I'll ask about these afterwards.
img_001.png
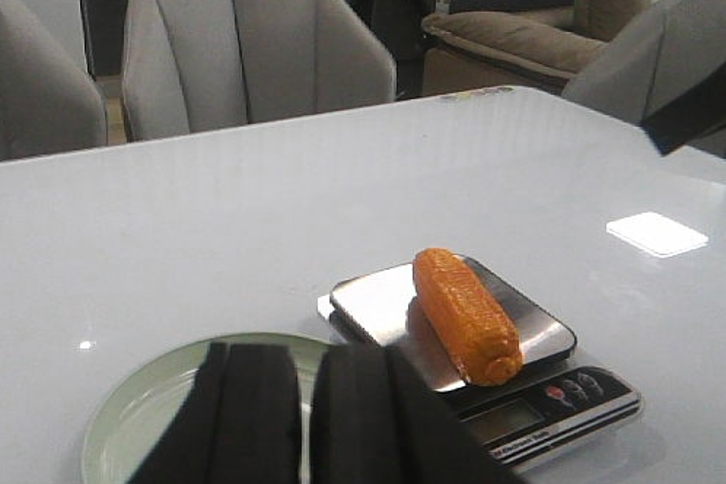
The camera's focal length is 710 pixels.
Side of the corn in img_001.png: right.
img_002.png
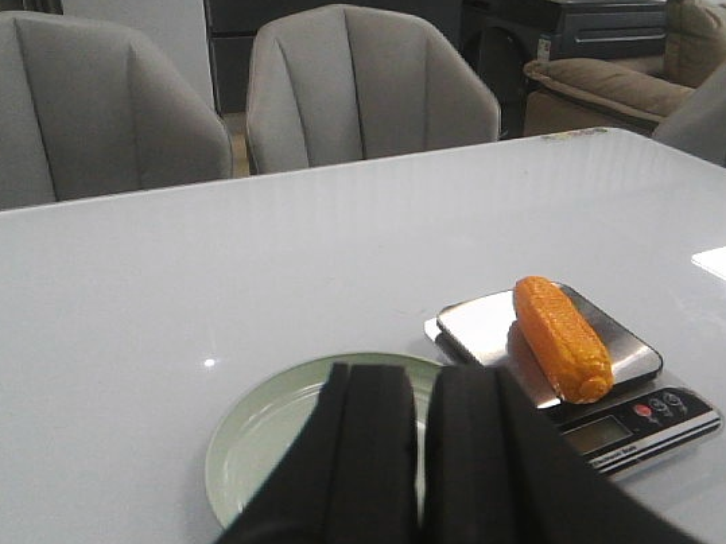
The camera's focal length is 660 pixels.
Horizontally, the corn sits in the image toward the right.
